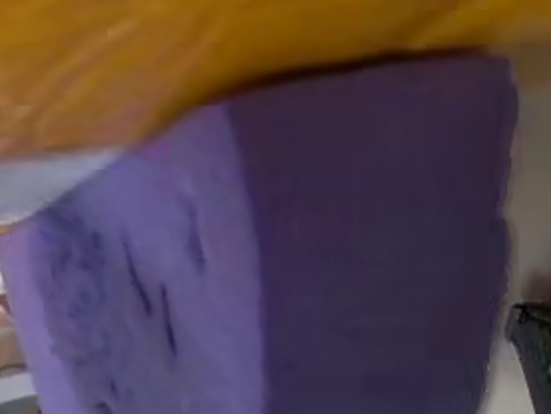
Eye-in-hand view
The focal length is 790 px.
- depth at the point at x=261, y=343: 6.2 centimetres
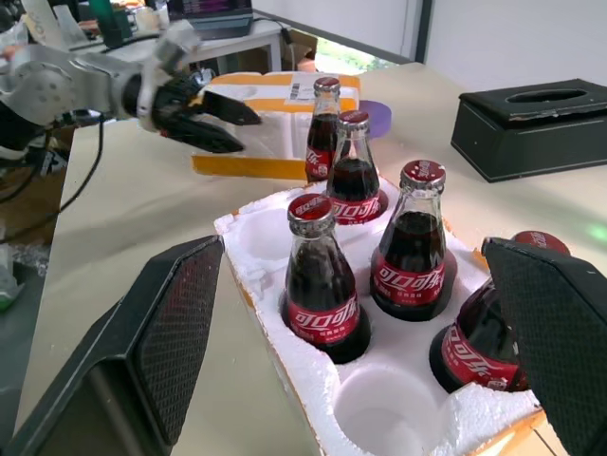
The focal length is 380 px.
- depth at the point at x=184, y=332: 7.3 centimetres
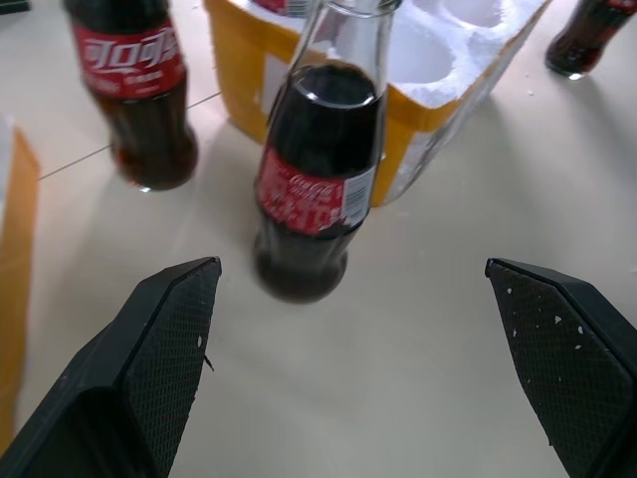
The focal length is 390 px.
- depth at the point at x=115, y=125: 22.7 centimetres
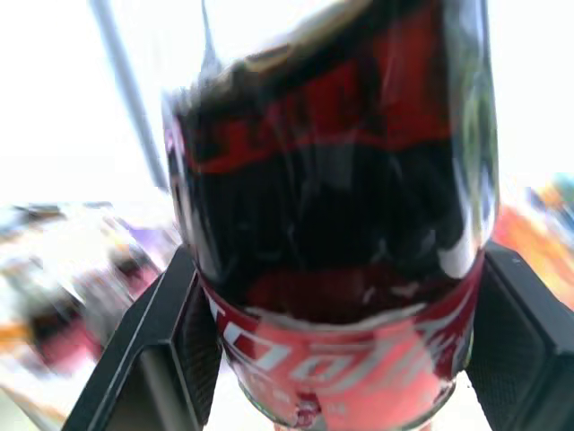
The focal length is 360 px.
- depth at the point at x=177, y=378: 6.1 centimetres
